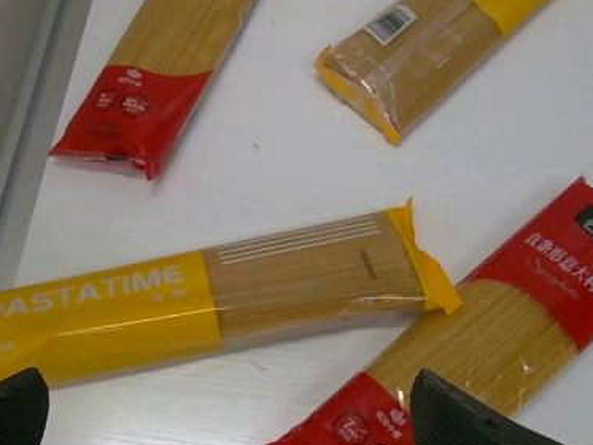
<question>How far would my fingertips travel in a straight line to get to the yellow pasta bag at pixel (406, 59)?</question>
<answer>15 inches</answer>
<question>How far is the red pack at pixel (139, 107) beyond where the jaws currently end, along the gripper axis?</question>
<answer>12 inches</answer>
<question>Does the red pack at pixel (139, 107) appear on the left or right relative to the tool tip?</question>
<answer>left</answer>
